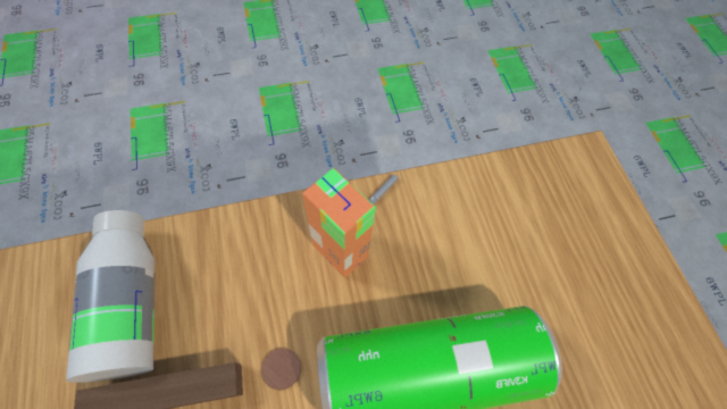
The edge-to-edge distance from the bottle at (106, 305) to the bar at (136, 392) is 0.4 centimeters.
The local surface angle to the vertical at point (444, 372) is 80°.
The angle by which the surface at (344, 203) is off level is 0°.
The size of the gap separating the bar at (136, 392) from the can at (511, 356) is 5.0 centimeters.
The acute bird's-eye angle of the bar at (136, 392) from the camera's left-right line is 10°.
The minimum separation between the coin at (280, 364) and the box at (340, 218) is 5.9 centimeters.
